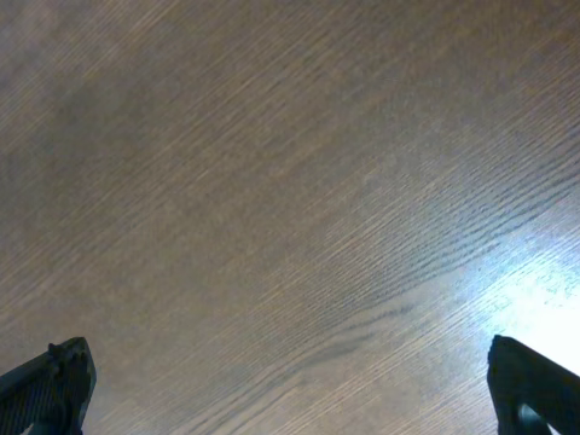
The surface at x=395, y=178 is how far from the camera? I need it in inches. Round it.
I'd estimate 11 in.
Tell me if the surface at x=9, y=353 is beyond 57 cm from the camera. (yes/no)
no
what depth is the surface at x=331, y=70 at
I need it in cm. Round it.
About 27 cm.
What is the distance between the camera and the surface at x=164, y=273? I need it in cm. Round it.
29 cm or so.
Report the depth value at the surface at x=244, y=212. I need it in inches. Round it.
11 in, roughly.
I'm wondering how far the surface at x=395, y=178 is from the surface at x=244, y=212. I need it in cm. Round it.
roughly 11 cm
